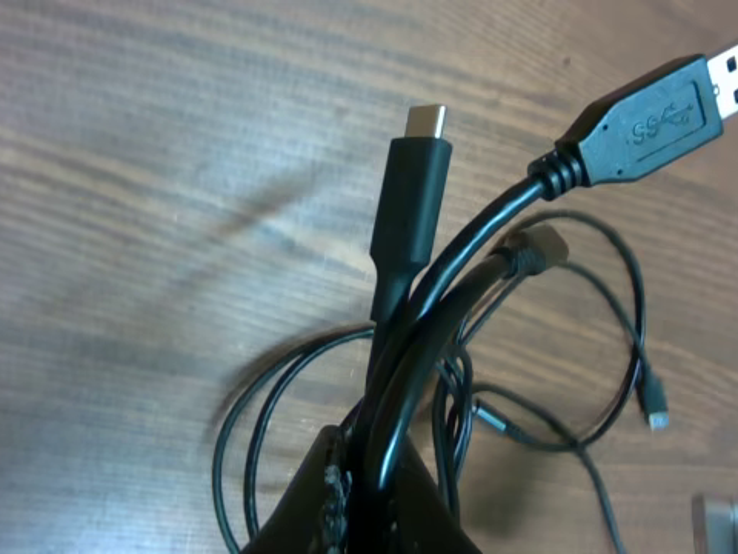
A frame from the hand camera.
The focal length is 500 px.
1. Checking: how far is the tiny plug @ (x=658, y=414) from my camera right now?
349mm
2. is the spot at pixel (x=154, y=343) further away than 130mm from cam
yes
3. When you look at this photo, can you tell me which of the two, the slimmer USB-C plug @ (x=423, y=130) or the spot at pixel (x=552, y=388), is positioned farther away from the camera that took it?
the spot at pixel (x=552, y=388)
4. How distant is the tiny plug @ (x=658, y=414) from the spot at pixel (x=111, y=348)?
349mm
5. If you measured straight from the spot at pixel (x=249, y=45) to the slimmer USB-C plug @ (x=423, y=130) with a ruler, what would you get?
151mm
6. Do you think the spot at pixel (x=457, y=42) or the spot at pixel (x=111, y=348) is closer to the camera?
the spot at pixel (x=111, y=348)
